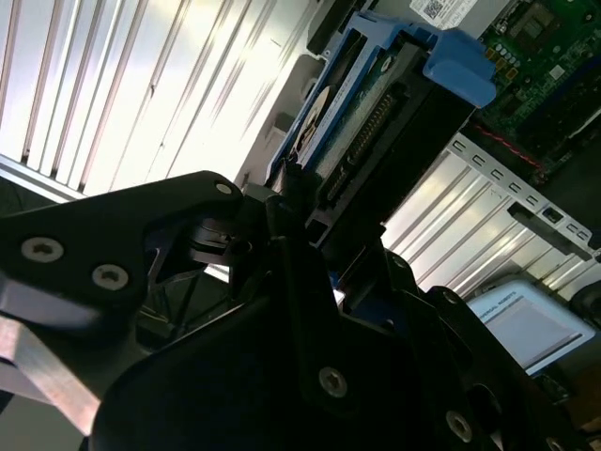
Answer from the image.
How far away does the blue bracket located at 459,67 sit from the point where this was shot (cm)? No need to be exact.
Maybe 10 cm.
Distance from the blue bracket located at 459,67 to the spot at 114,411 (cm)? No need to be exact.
About 11 cm apart.
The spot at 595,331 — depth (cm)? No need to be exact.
It's about 61 cm away.
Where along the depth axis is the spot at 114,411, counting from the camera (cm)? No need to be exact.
Somewhere near 5 cm.
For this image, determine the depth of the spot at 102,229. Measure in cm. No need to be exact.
About 8 cm.
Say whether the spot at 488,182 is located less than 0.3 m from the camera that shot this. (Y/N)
N.
